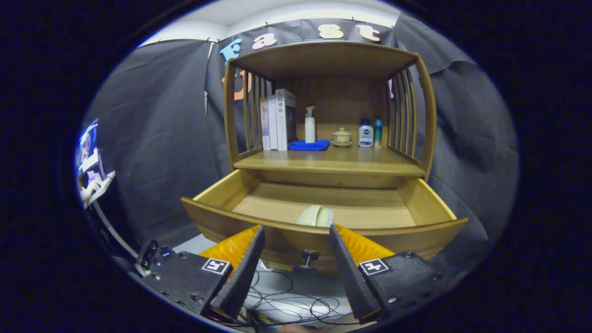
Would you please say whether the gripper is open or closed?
Open
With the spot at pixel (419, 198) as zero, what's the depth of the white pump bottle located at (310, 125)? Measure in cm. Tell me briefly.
by 33.8 cm
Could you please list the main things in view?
Wooden cabinet with drawer, books, bottles, lidded pot, blue cloth, gripper, cables
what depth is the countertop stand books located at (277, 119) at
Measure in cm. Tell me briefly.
51.8 cm, roughly.
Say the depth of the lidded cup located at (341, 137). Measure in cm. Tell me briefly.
Close to 56.7 cm.
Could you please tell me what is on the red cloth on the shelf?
The cloth on the shelf is blue, not red; a white pump bottle is by it.
